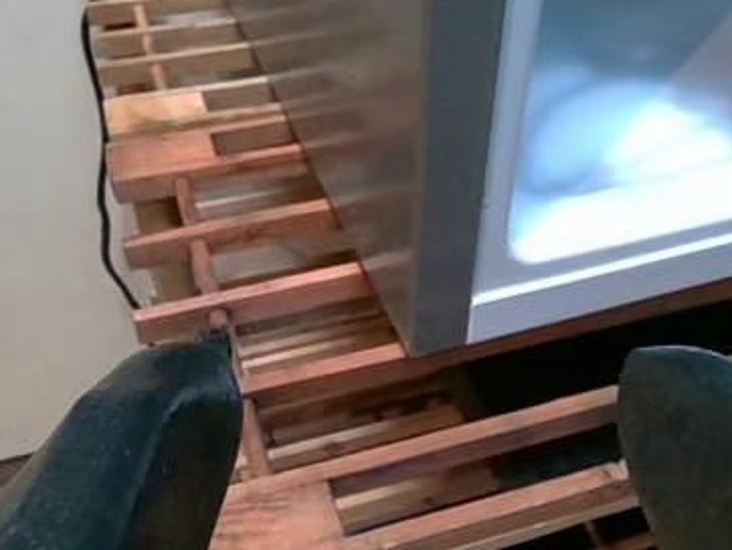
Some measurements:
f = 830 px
<question>checking depth order, point (441, 282) or point (656, 120) nearer the camera? Answer in a sentence.</question>
<answer>Point (441, 282) is in front.</answer>
<question>Is point (312, 326) in front of point (142, 433), as seen from the camera? (yes/no)</question>
<answer>no</answer>
<question>How far does point (312, 326) sit from point (437, 83)? No need to be exact. Tell me briefly.</question>
<answer>About 14 centimetres, straight-line.</answer>
<question>Has point (698, 29) got more than 96 centimetres of space between it and the camera? (yes/no)</question>
<answer>no</answer>
<question>Tell me how far it is between point (441, 282) and point (344, 267). No need to be exact. Tell me briefly.</question>
<answer>Around 7 centimetres, point to point.</answer>
<question>Estimate how far point (656, 120) lies from point (142, 433) in the physical scene. No need to be exact. Tell me briefly.</question>
<answer>Just about 33 centimetres.</answer>
<question>Which is farther out, point (344, 267) or point (437, 83)? Answer in a sentence.</question>
<answer>I'd go with point (344, 267).</answer>
